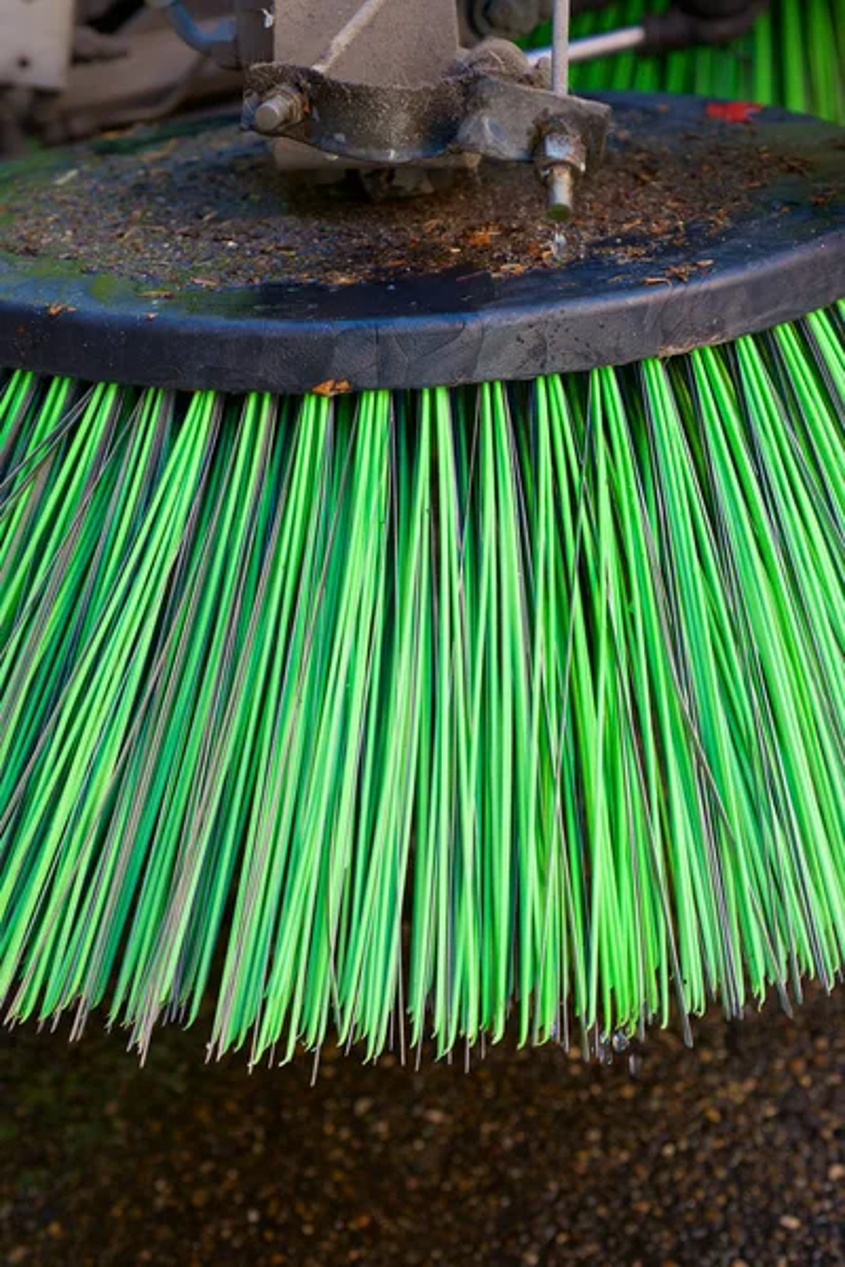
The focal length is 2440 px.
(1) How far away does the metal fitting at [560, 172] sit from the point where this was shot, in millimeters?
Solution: From the lens, the metal fitting at [560, 172] is about 1165 millimeters away.
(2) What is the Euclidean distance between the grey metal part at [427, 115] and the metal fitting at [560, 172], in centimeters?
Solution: Straight-line distance, the grey metal part at [427, 115] to the metal fitting at [560, 172]: 8.8 centimeters.
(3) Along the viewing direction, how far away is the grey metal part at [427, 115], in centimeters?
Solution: The grey metal part at [427, 115] lies at roughly 121.4 centimeters from the camera.
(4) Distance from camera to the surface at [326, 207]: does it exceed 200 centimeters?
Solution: No.
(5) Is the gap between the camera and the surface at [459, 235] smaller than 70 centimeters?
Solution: No.
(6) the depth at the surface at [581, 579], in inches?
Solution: Relative to the camera, the surface at [581, 579] sits at a depth of 47.7 inches.
